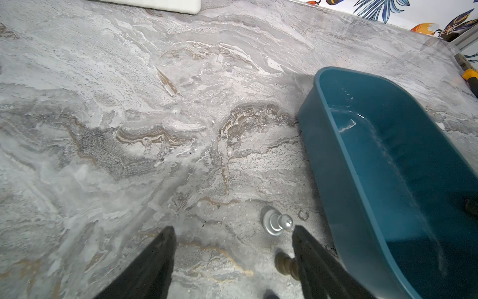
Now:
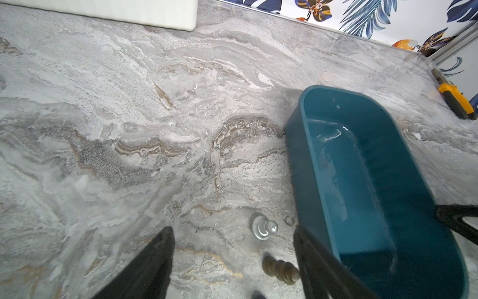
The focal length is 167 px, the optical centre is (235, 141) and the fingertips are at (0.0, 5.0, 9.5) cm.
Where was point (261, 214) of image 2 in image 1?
[272, 208]
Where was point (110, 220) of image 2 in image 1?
[111, 212]
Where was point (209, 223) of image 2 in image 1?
[217, 217]
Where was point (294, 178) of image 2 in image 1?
[309, 169]
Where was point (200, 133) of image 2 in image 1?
[206, 121]
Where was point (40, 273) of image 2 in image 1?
[38, 268]
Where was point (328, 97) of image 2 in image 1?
[344, 80]
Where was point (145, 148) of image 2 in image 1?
[148, 137]
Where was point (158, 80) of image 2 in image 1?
[162, 66]
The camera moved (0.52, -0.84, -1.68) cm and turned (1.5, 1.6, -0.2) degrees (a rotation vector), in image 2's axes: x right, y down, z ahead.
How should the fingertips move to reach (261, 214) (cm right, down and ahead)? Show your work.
In image 1: (272, 208)
Lens distortion: small
Without the rotation = (272, 208) rotated by (-1.5, -1.6, 0.2) degrees = (267, 213)
Parallax in x = 267 − 261 = 6 px, too small to triangulate
Depth ≈ 21.2 cm
Right of the camera ≈ 3.2 cm
Down from the camera ≈ 8.6 cm
Offset = (right, down, depth) − fingertips = (3.2, 8.6, 21.2) − (0.0, 5.0, 9.5) = (3.2, 3.6, 11.7) cm
Between the fingers? no
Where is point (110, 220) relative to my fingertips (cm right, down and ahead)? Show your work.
In image 1: (111, 212)
Lens distortion: small
Without the rotation = (111, 212) rotated by (-1.5, -1.6, 0.2) degrees = (102, 218)
Parallax in x = 102 − 110 = -8 px, too small to triangulate
Depth ≈ 17.2 cm
Right of the camera ≈ -12.9 cm
Down from the camera ≈ 7.6 cm
Offset = (right, down, depth) − fingertips = (-12.9, 7.6, 17.2) − (0.0, 5.0, 9.5) = (-12.9, 2.6, 7.7) cm
Between the fingers? no
